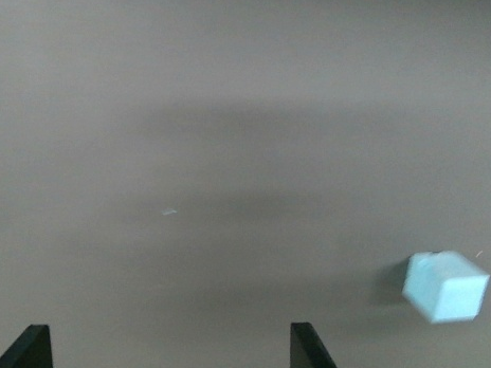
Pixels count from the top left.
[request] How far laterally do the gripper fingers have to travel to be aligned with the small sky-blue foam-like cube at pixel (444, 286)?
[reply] 12 inches to the right.
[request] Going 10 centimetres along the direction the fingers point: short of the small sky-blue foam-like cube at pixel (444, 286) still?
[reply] Yes.
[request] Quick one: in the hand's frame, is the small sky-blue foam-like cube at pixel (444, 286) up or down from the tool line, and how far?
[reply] 3 inches down.
